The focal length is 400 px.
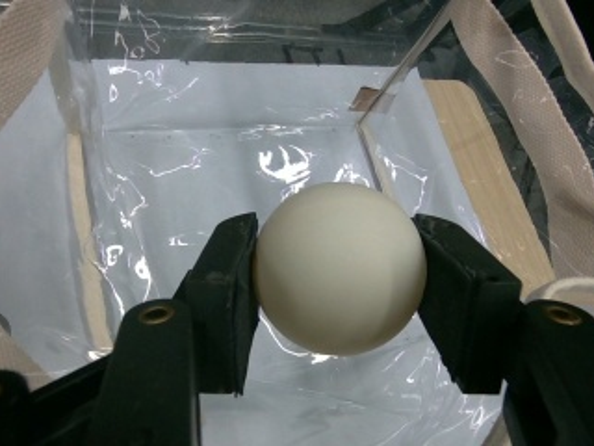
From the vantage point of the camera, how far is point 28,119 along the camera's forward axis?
0.29 metres

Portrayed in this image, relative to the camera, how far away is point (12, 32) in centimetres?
14.2

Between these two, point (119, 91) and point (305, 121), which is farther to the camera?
point (305, 121)

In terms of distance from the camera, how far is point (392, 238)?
0.09 m

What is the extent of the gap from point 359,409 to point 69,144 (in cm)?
28.0

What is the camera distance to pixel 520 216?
1.423ft

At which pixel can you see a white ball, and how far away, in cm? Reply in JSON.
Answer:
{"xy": [338, 268], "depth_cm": 8.2}

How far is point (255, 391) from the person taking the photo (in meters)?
0.27

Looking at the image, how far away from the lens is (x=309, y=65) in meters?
0.39

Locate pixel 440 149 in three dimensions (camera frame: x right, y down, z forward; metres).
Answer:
(0.146, -0.074, 0.407)

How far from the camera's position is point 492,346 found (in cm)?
7.4

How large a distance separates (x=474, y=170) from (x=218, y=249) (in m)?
0.40

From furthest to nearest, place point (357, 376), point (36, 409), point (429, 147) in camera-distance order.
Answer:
point (429, 147), point (357, 376), point (36, 409)

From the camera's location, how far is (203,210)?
305 mm

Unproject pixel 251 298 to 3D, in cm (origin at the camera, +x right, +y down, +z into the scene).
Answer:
(-1.0, 1.6, 8.7)

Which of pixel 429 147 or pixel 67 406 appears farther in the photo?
pixel 429 147

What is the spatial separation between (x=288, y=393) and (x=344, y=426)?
0.151 ft
